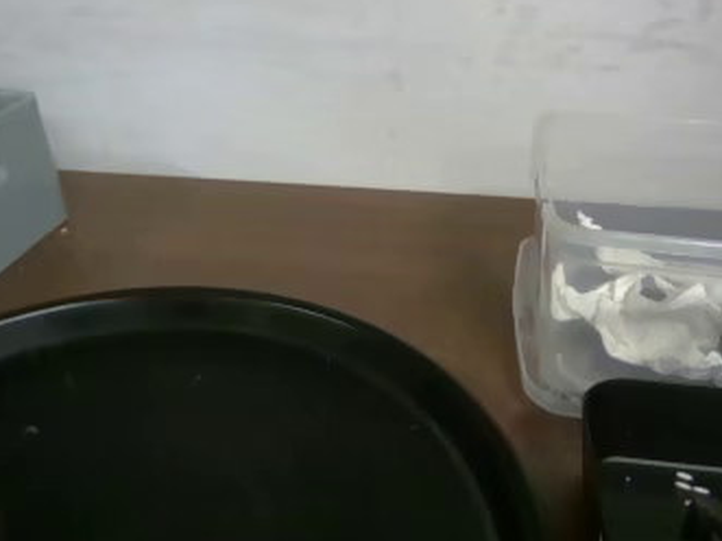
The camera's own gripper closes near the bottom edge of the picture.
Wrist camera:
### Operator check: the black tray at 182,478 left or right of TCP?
My answer: left.

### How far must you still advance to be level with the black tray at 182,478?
0.182 meters in the pointing direction.

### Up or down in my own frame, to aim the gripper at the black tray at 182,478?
The gripper should go down.

